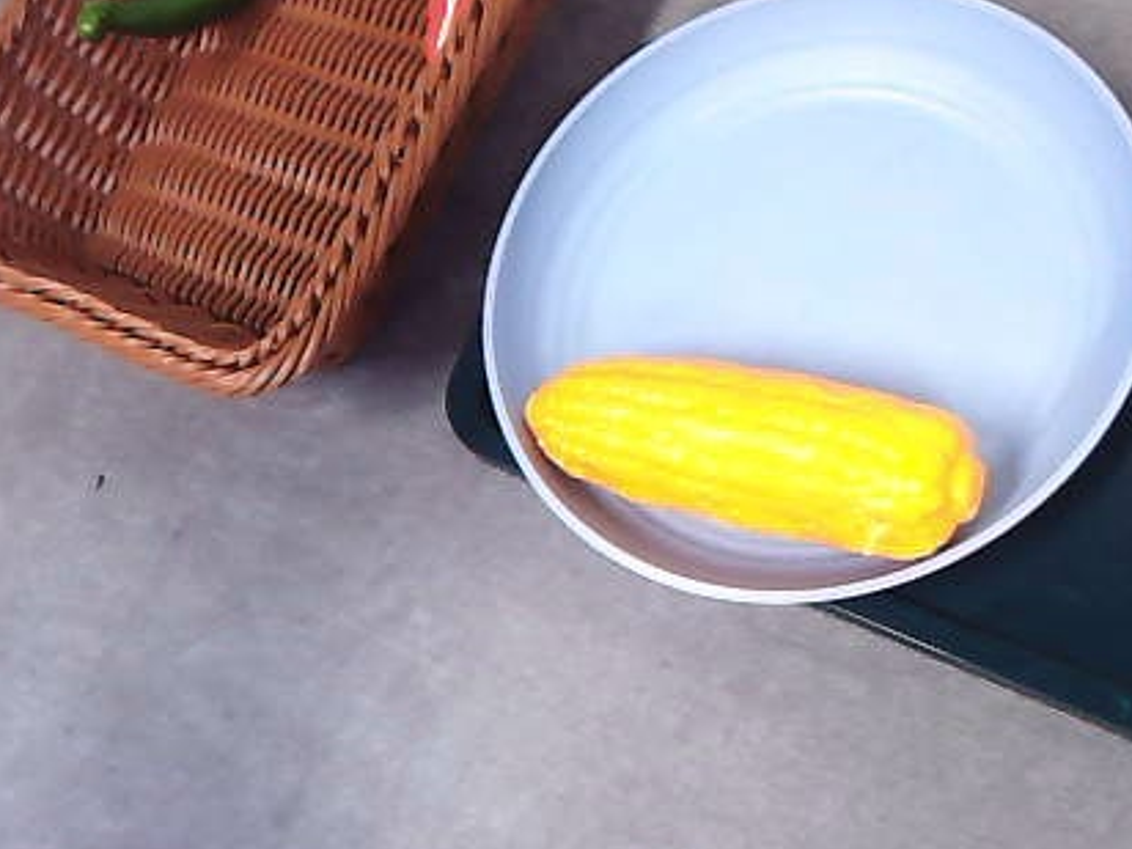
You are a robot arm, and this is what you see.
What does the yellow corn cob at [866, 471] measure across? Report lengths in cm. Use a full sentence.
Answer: The estimated width of the yellow corn cob at [866, 471] is 4.4 centimeters.
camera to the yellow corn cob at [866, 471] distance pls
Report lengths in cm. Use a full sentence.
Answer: Along the camera's viewing axis, the yellow corn cob at [866, 471] is 31.8 centimeters out.
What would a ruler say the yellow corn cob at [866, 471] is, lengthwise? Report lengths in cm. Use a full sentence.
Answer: The object referred to as the yellow corn cob at [866, 471] is roughly 13.3 centimeters long.
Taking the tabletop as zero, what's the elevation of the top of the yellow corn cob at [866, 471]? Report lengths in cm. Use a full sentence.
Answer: Measured up from the tabletop, the highest point of the yellow corn cob at [866, 471] is at 5.4 centimeters.
